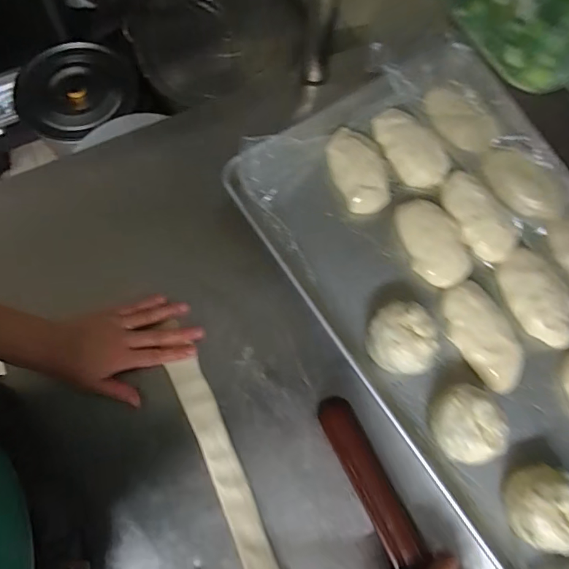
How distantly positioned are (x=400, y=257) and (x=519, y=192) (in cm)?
18.9

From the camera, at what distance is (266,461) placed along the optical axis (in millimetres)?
474

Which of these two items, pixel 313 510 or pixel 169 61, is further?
pixel 169 61

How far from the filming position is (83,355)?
1.507 ft

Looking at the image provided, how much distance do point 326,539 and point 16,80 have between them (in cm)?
151.4

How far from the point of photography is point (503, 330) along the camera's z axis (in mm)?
496

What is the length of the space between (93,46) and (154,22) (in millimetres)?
200

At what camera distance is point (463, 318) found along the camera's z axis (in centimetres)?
50.8

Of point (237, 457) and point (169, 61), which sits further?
point (169, 61)

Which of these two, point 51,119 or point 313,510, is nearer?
point 313,510

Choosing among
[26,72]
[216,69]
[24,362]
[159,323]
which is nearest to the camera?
[24,362]

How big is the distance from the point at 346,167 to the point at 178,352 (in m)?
0.312

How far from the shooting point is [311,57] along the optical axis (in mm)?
601

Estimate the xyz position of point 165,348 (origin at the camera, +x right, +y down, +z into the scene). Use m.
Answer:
(-0.137, 0.073, 0.486)

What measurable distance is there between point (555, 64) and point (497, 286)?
1.147ft

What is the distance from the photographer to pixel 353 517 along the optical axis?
1.499 ft

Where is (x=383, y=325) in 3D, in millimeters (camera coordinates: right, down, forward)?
(111, 46, 473)

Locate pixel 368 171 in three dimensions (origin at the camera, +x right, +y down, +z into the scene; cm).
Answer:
(10.6, -14.3, 53.8)

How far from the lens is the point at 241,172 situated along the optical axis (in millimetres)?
530

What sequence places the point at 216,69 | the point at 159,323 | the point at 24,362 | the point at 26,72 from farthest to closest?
the point at 26,72 → the point at 216,69 → the point at 159,323 → the point at 24,362

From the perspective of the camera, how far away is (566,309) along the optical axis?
519mm

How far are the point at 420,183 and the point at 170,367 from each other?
1.314 ft

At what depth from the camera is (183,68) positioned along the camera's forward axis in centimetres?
112.2
